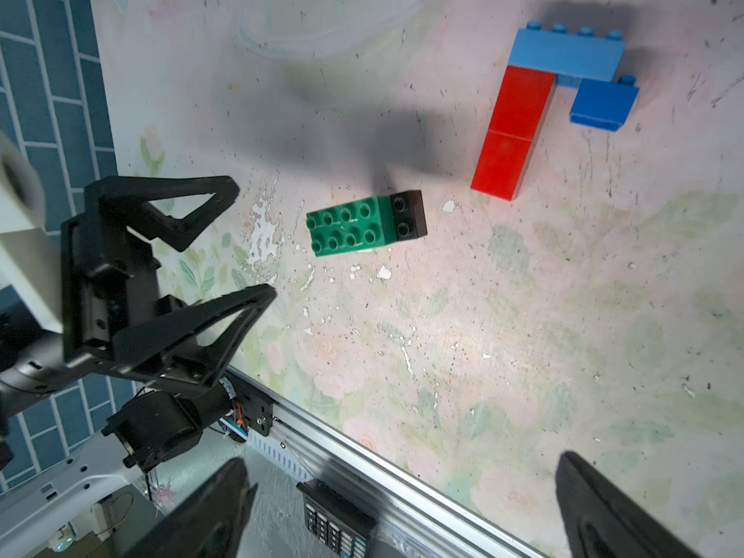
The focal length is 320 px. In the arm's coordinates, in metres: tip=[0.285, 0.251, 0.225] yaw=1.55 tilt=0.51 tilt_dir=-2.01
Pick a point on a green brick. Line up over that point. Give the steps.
Green brick: at (351, 227)
Where the gripper would land: (507, 288)
Offset right in the picture ≈ -0.096 m
Offset up in the picture ≈ 0.054 m
Picture right, in the arm's axes = (cos(yaw), sin(yaw)) = (cos(1.55), sin(1.55)) = (0.021, 1.000)
Picture up, in the arm's axes = (-sin(yaw), cos(yaw)) = (-1.000, 0.021)
Move = offset right · picture right + offset up · picture up = -0.096 · (0.021, 1.000) + 0.054 · (-1.000, 0.021) = (-0.056, -0.095) m
Target = tip + move = (0.285, 0.251) + (-0.056, -0.095) = (0.229, 0.156) m
Distance to move = √((-0.056)² + (-0.095)²) = 0.110 m
Lined up to begin with (within 0.02 m)? 0.110 ≥ 0.02, so no
